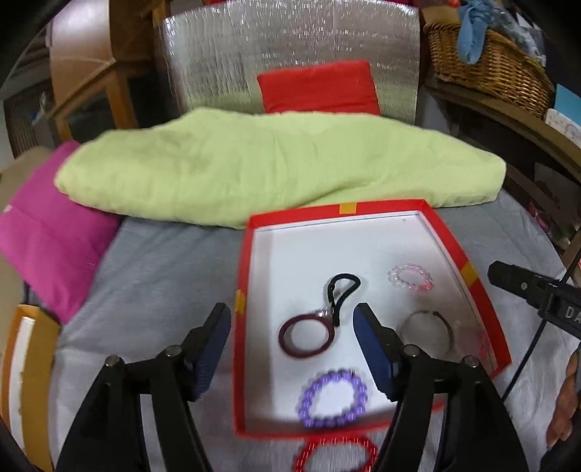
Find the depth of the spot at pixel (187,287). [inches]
The camera sees the spot at pixel (187,287) at a depth of 10.3 in.
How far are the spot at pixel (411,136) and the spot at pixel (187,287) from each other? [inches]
In the real scene, the spot at pixel (411,136) and the spot at pixel (187,287) are separated by 18.0 in, point to point.
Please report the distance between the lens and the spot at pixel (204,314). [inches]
Seen from the camera, the spot at pixel (204,314) lies at a depth of 9.2 in.
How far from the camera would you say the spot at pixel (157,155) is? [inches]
The range from the camera to the spot at pixel (157,155) is 11.3 in.
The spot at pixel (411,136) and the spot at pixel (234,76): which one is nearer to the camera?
Comparing how far the spot at pixel (411,136) and the spot at pixel (234,76) are from the camera, the nearer is the spot at pixel (411,136).
